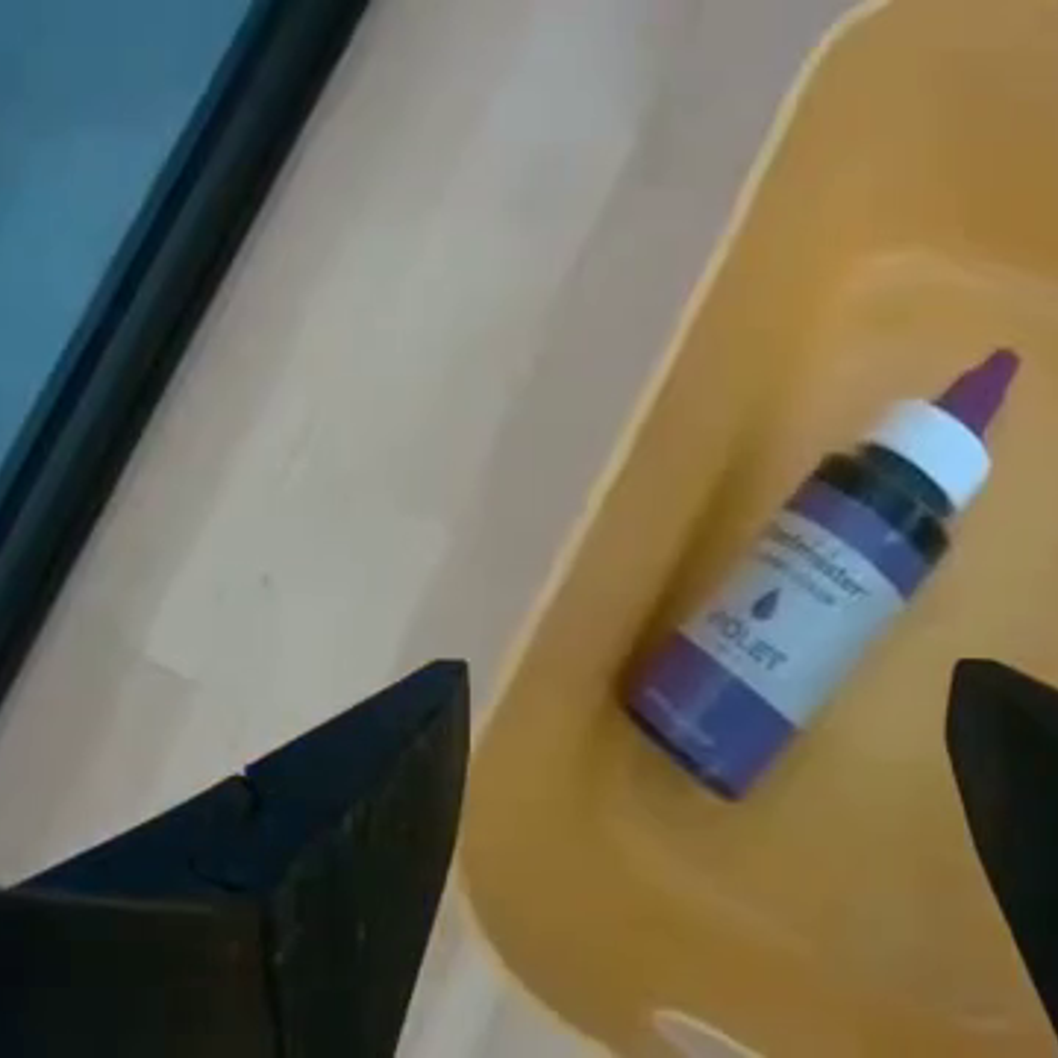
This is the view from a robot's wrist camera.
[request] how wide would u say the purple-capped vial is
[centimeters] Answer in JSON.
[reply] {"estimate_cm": 3.2}
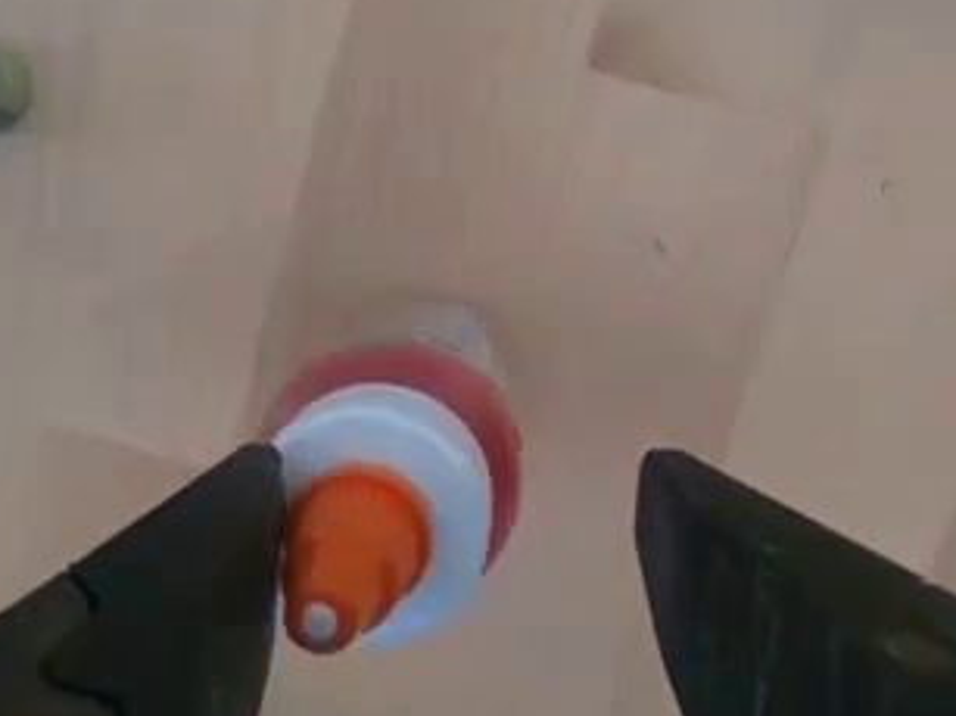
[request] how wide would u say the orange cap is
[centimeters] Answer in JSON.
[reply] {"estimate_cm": 1.5}
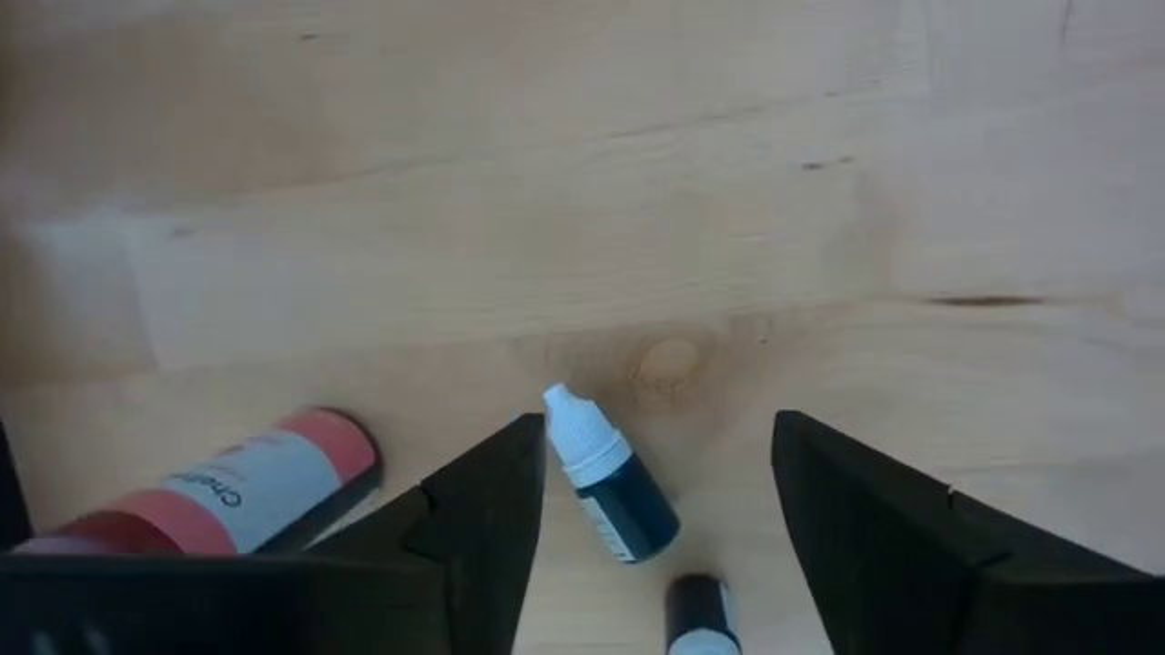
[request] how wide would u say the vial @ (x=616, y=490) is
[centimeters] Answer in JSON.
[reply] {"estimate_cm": 1.7}
